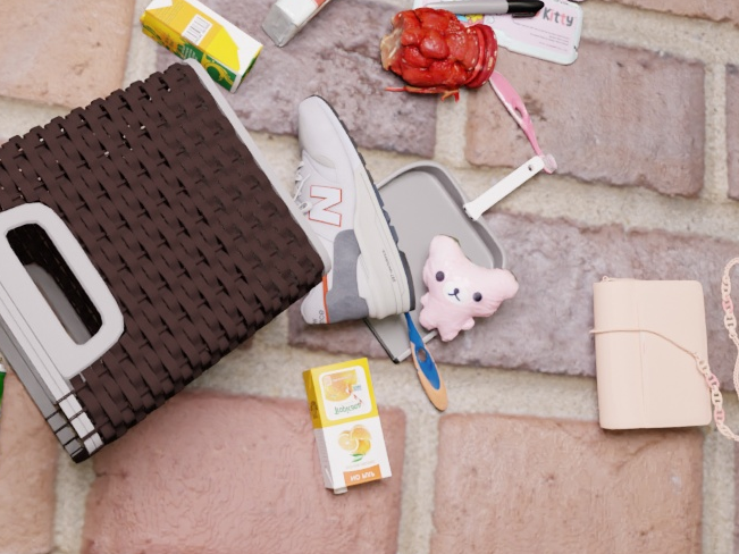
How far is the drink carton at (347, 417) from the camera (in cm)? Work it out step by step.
Edge pixels: (333, 364), (359, 484)
Real span across the view ≈ 12.1 cm
Span in pixels = sqrt((359 - 333)^2 + (484 - 364)^2) = 123 px
Focal length ≈ 1040 px
Distance from the camera = focal length * real span / span in pixels = 1040 * 12.1 / 123 = 102.3 cm
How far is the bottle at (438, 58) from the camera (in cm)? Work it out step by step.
Edge pixels: (379, 52), (497, 52)
Real span across the view ≈ 12.5 cm
Span in pixels = 497 - 379 = 118 px
Distance from the camera = focal length * real span / span in pixels = 1040 * 12.5 / 118 = 110.2 cm
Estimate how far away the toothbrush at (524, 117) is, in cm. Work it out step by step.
Edge pixels: (493, 71), (555, 171)
Real span across the view ≈ 13.0 cm
Span in pixels = sqrt((555 - 493)^2 + (171 - 71)^2) = 118 px
Distance from the camera = focal length * real span / span in pixels = 1040 * 13.0 / 118 = 114.6 cm
